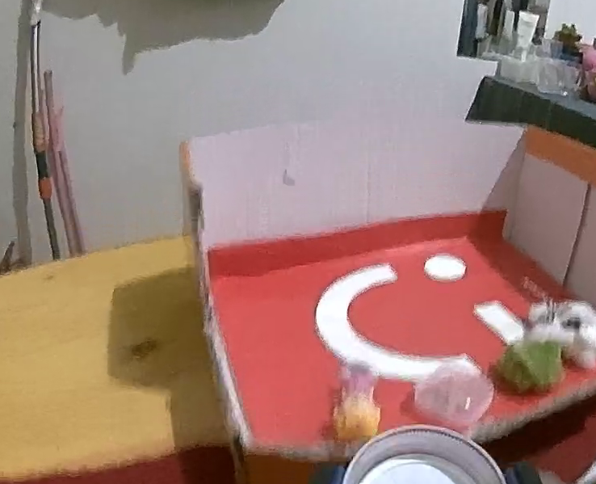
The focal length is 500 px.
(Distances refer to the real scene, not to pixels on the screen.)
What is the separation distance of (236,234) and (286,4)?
38.45 inches

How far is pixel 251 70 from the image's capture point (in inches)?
46.78

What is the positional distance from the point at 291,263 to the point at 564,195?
20.8 cm

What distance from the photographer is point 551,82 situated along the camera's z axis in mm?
1175

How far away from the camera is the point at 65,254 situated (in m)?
1.212

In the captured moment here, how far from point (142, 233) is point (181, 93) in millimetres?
376

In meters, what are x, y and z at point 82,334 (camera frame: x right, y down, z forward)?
(-0.151, 0.054, 0.315)

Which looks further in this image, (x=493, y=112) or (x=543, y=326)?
(x=493, y=112)

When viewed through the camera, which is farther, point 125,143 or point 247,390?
point 125,143

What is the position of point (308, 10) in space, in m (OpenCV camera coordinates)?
(-0.005, -0.577, 1.145)

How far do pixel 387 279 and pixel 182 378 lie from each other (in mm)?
159

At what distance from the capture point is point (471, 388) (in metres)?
0.220

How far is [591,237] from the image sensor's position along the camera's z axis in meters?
0.306

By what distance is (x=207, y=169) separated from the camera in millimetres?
320

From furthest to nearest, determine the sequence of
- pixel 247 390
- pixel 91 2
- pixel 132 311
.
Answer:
1. pixel 91 2
2. pixel 132 311
3. pixel 247 390

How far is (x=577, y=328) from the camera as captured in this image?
25.7 centimetres

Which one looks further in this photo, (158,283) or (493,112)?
(493,112)

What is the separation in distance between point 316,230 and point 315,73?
0.960 meters

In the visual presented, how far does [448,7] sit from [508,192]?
1.019 metres

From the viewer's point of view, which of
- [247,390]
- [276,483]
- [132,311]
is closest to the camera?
[276,483]

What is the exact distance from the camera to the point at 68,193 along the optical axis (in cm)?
116.1

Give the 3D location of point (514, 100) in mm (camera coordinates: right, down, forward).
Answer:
(528, -387, 1160)

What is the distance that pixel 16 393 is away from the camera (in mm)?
266
